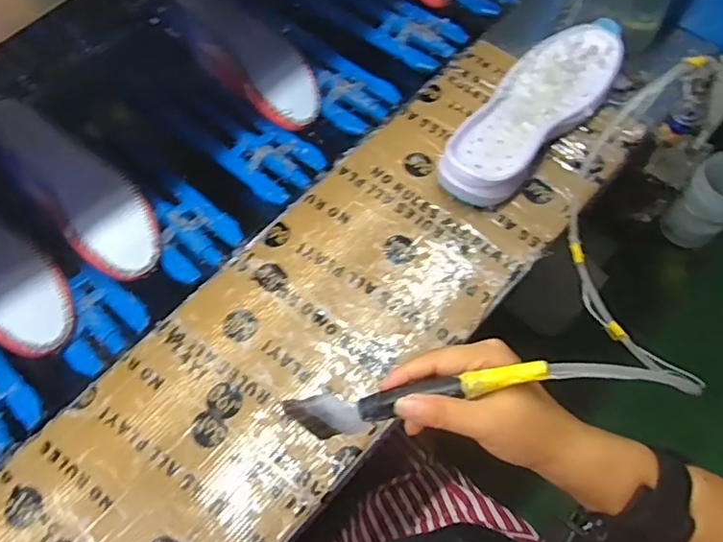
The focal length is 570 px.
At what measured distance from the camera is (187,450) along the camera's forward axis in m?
0.518

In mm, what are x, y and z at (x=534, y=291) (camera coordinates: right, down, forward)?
(408, 46, 1376)

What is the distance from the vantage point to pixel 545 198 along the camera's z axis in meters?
0.636

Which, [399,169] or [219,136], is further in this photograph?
[219,136]

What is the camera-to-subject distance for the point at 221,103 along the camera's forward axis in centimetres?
75.1

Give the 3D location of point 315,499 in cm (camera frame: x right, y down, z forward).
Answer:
(-4.1, 19.9, 50.1)

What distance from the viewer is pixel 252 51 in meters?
0.692

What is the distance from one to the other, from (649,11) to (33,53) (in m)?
0.817

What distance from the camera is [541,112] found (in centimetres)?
66.7

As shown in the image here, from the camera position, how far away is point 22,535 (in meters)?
0.485

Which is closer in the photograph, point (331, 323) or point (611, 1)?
point (331, 323)

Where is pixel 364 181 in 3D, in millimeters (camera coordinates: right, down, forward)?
(3, -102, 646)

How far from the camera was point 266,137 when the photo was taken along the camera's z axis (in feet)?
2.372

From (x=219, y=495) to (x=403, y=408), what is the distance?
0.240 m

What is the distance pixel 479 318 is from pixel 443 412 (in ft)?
0.800

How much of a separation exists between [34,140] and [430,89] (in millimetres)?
471

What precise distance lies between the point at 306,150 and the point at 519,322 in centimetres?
89.8

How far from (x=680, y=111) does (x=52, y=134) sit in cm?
72.2

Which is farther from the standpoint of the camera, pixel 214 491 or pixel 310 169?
pixel 310 169

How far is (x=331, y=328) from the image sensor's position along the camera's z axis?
1.861ft

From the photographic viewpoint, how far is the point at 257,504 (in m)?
0.497

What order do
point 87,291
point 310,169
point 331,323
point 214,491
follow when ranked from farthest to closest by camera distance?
point 310,169
point 87,291
point 331,323
point 214,491

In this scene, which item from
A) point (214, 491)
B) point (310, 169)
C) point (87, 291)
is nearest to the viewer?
point (214, 491)
